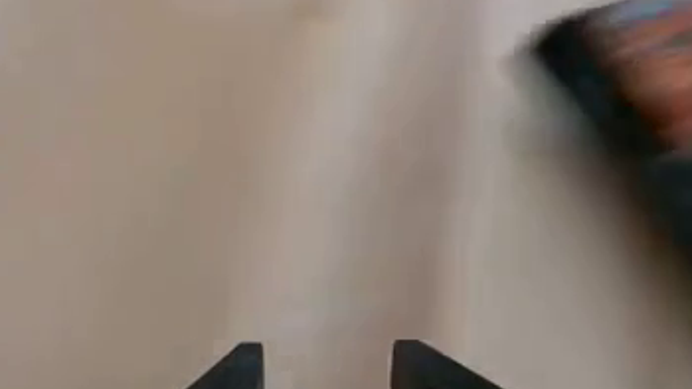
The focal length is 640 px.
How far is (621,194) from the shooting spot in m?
0.175

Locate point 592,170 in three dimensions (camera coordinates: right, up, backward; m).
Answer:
(0.063, 0.006, -0.178)

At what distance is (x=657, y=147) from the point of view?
15.3 centimetres

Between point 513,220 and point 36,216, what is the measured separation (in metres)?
0.116

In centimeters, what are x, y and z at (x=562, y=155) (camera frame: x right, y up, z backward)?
(5.6, 1.0, -17.9)

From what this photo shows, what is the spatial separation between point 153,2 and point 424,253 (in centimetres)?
11.0

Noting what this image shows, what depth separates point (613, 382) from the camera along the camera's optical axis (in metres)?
0.145

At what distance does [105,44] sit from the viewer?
179mm

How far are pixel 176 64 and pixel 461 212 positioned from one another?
87 millimetres

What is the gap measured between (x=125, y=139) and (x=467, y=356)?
0.325 feet

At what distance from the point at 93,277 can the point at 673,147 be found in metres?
0.131

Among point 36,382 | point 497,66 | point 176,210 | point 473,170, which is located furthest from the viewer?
point 497,66

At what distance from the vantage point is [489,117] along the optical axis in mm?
183

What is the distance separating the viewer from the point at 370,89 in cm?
18.3

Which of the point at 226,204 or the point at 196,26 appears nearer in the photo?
the point at 226,204

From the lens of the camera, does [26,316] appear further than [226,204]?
No

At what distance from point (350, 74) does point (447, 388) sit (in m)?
0.118

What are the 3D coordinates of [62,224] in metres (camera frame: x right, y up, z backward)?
(-0.068, -0.007, -0.145)

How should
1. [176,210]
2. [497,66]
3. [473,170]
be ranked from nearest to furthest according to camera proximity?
[176,210]
[473,170]
[497,66]

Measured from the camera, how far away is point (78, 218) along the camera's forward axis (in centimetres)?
14.6

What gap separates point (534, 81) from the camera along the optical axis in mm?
194

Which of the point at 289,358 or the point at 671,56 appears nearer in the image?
the point at 289,358

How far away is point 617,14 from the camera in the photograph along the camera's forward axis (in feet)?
0.548
